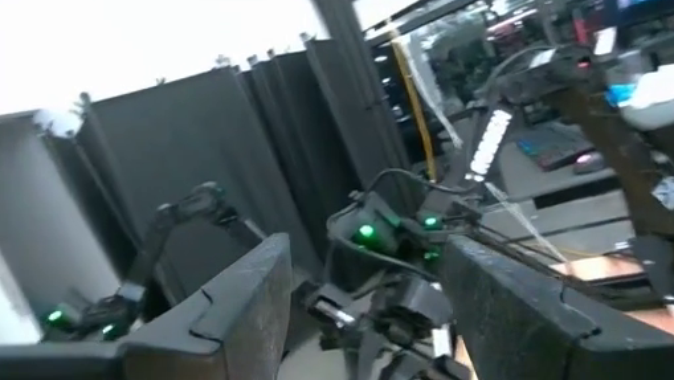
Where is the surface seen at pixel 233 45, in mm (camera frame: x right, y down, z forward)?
(-698, -976, 2853)

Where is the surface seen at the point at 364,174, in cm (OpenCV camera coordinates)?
(18.2, -10.7, 281.4)

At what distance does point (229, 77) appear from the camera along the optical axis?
8.292 feet

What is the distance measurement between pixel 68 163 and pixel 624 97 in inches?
104.44

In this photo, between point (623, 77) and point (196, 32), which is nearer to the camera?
point (623, 77)

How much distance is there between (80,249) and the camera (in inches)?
122.47

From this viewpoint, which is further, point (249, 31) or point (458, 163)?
point (249, 31)

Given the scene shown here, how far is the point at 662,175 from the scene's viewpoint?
57.8 cm

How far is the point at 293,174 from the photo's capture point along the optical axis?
2784mm

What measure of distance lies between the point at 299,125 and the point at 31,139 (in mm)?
2051

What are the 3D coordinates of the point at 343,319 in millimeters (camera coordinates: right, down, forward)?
(7, 138, 463)

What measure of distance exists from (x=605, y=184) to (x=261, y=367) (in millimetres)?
1141

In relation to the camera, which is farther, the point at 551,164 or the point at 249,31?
the point at 249,31

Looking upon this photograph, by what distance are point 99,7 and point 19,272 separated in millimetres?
1935

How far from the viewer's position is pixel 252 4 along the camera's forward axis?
2905 millimetres

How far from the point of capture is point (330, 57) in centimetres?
275.5

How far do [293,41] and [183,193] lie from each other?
1.285 meters

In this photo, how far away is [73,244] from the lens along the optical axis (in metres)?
3.109

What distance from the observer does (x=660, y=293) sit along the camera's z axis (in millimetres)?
618

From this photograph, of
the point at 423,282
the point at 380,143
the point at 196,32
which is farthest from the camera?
the point at 196,32

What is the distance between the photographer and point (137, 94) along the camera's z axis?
7.108 ft

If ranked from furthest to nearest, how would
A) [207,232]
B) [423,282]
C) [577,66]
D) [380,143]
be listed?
[207,232]
[380,143]
[577,66]
[423,282]

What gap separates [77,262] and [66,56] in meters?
1.467
